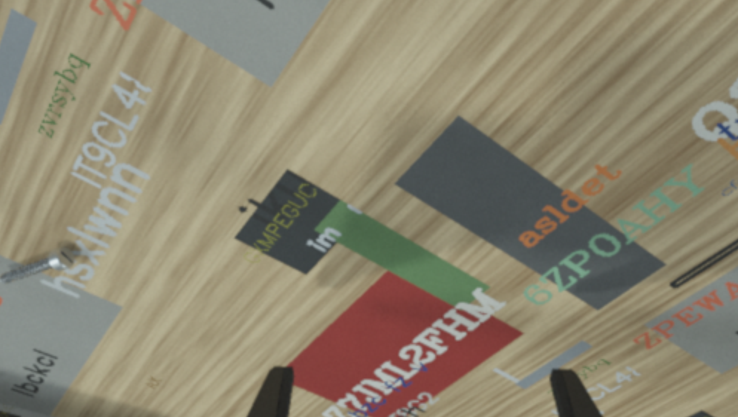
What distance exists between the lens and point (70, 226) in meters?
0.150

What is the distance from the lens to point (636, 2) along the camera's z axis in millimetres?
112

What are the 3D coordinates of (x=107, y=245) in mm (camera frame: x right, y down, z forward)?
(-66, 10, 154)

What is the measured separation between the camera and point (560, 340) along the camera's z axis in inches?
6.74

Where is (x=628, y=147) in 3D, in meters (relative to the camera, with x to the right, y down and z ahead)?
(0.057, -0.013, 0.130)

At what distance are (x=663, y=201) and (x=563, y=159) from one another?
0.091ft

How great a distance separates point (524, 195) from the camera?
0.139 metres

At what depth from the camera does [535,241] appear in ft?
0.485

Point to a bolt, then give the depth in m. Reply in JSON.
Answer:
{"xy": [54, 260], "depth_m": 0.150}

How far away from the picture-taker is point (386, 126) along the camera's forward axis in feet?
0.425

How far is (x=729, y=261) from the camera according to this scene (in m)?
0.150

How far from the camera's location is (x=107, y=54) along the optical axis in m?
0.122

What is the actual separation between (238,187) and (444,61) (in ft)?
0.181
